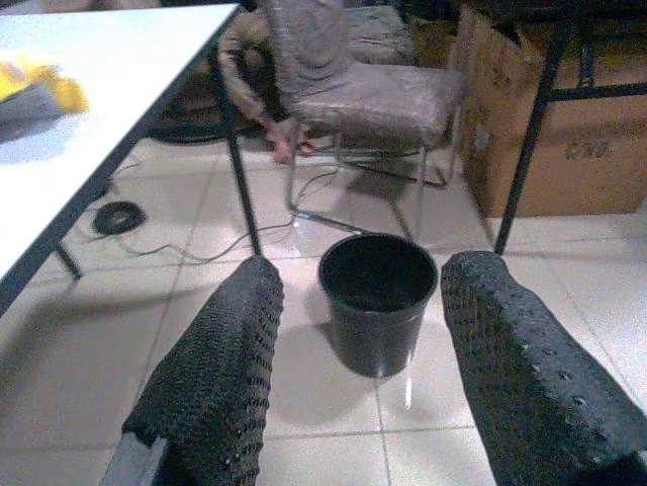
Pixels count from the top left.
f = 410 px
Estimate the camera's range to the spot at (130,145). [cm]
About 41.6cm.
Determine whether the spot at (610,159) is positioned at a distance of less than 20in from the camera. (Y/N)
N.
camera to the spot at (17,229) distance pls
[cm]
About 29.0cm.
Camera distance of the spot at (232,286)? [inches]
About 3.3in.
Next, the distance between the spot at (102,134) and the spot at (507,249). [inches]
About 45.6in.
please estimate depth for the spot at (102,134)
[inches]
About 15.5in.
